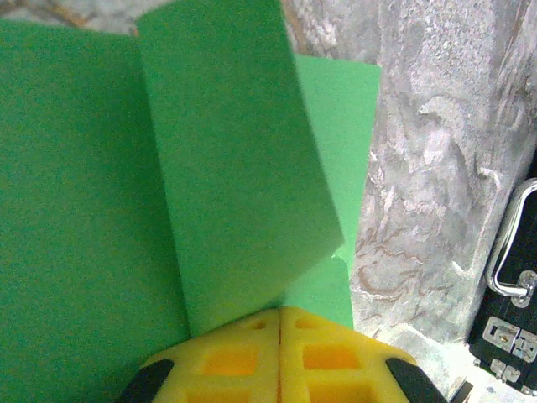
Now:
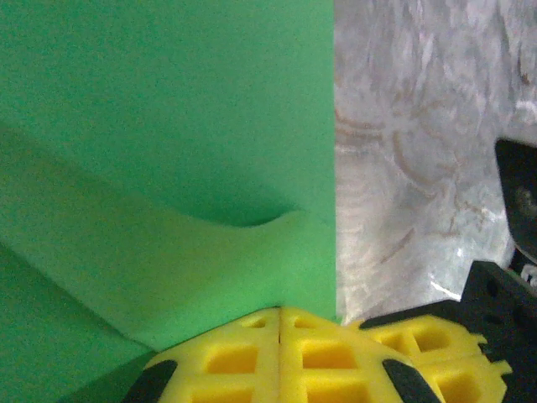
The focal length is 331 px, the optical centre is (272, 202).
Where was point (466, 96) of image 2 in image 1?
[427, 213]
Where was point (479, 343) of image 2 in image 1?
out of view
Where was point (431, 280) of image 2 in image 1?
hidden
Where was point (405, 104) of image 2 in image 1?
[369, 245]
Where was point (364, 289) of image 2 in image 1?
hidden
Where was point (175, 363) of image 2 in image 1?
on the gripper
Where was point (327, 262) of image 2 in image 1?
hidden
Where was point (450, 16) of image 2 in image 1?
[408, 166]
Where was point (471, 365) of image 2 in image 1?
out of view
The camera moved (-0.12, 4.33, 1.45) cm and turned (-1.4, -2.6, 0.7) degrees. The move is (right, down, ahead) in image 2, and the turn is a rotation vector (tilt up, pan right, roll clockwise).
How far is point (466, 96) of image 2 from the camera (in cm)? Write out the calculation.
Match in image 1: (427, 213)
Lens distortion: small
Without the rotation = (427, 213) rotated by (1.4, 2.6, -0.7) degrees = (446, 203)
Parallax in y = 203 − 96 = 107 px
Pixels from centre = 203 − 202 = 1 px
Depth = (focal length × move down − pixels from centre × move ahead) ÷ parallax = (331 × 4.33 − 1 × 1.45) ÷ 107 = (1433.23 − 1.45) ÷ 107 = 1431.78 ÷ 107 = 13.4 cm
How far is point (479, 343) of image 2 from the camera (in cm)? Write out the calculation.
Match in image 1: out of view, so can't triangulate
Estimated depth ≈ 10.1 cm
